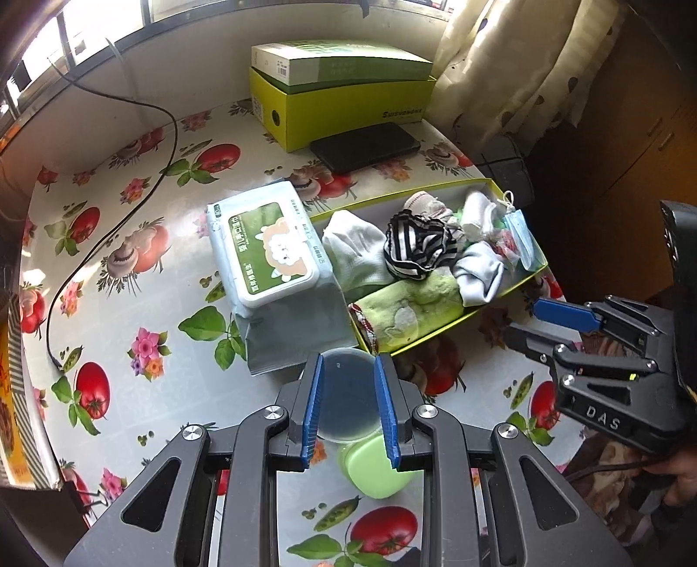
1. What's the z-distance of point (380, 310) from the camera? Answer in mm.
228 millimetres
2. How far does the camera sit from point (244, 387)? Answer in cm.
22 centimetres
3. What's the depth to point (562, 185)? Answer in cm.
65 centimetres
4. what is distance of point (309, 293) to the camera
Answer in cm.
20 centimetres
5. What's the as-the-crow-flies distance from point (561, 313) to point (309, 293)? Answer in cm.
20 centimetres
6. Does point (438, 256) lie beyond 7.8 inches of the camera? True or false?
True
